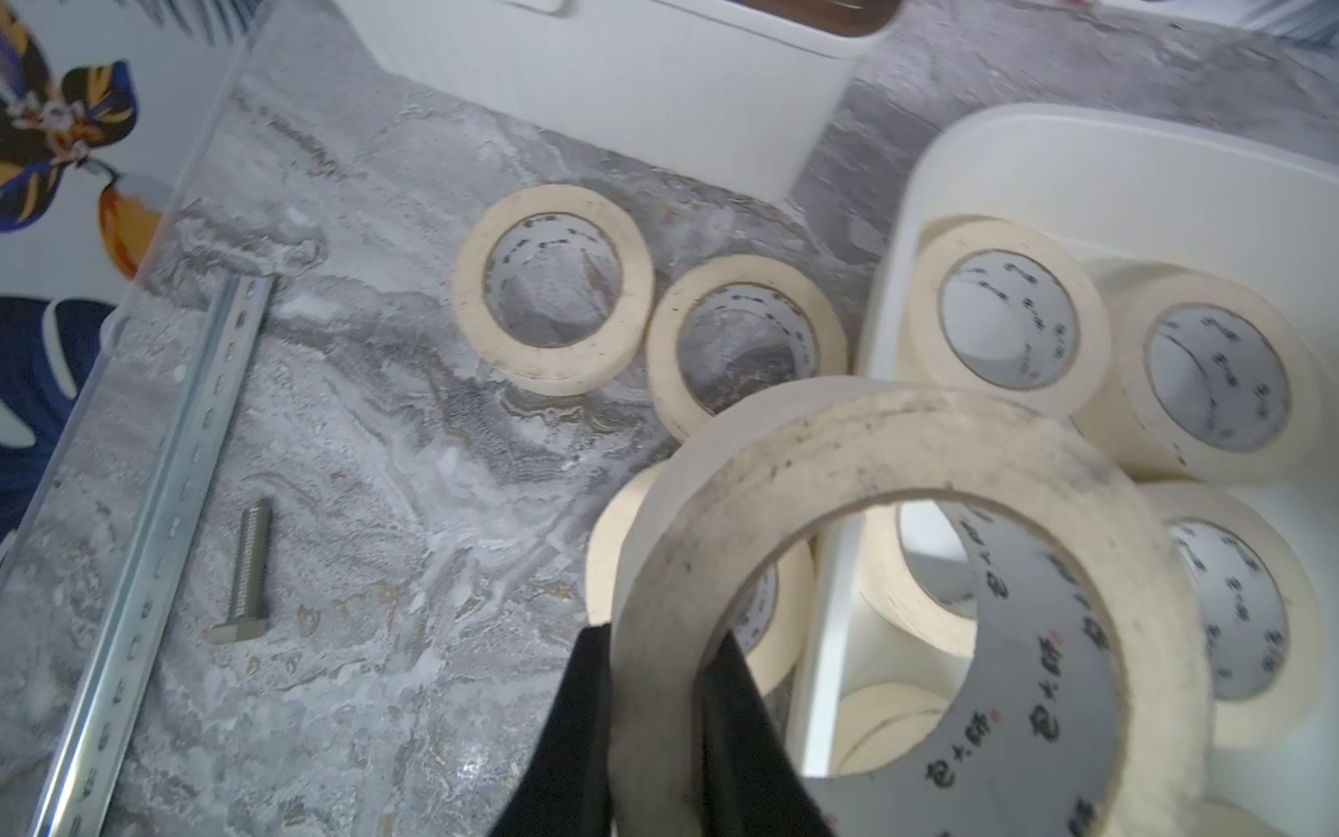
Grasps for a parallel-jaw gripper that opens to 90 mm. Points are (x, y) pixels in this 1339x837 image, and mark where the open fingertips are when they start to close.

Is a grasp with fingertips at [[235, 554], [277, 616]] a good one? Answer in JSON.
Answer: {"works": false, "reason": "finger_hits_object"}

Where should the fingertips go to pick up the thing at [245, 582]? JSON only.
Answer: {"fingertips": [[224, 570], [285, 567]]}

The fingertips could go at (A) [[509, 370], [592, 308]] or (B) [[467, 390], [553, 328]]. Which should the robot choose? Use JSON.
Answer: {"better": "B", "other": "too_narrow"}

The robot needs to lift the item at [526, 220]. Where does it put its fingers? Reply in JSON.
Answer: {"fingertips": [[458, 344], [524, 316]]}

